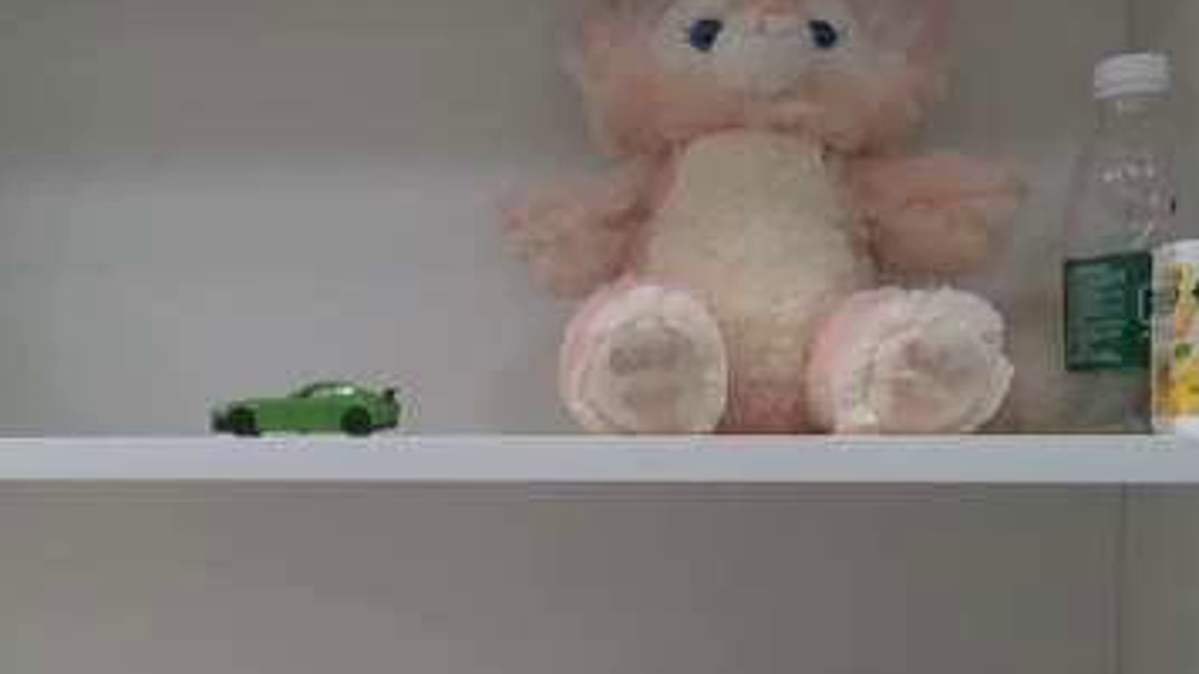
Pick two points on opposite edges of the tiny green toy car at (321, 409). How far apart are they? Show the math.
Actual size ≈ 8.0 cm
Edges: (217, 409), (402, 409)
Size in pixels = 402 - 217 = 185 px
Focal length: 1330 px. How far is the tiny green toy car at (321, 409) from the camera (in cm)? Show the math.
Depth = focal length · actual size / size in pixels = 1330 · 8.0 / 185 = 57.5 cm
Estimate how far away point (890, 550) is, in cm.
75.2
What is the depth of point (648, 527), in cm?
76.9
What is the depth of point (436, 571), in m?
0.787
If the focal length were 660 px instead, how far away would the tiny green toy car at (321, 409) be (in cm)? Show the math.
Depth = focal length · actual size / size in pixels = 660 · 8.0 / 185 = 28.5 cm
